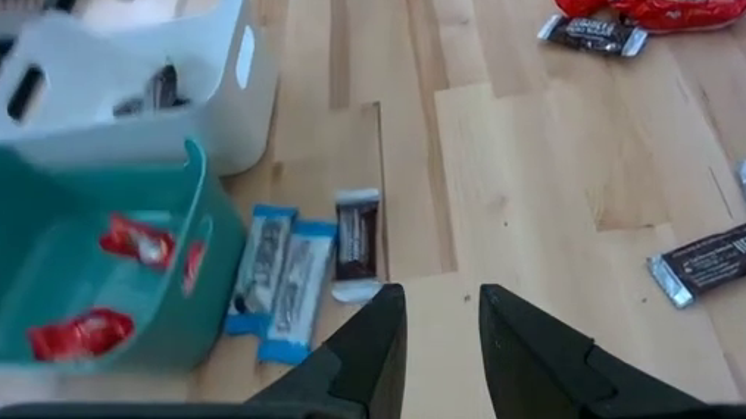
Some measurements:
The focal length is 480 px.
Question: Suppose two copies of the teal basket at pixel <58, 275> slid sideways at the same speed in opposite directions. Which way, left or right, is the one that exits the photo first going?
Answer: Left

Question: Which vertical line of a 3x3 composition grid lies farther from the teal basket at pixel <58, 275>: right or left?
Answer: Right

